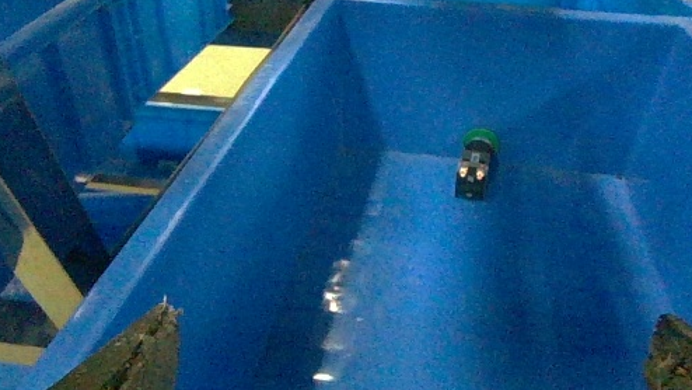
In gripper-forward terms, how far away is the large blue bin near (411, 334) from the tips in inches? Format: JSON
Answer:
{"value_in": 9.9}
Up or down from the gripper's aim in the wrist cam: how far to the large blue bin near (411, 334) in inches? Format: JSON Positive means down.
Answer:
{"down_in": 9.5}
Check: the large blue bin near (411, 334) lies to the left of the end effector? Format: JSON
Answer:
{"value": false}
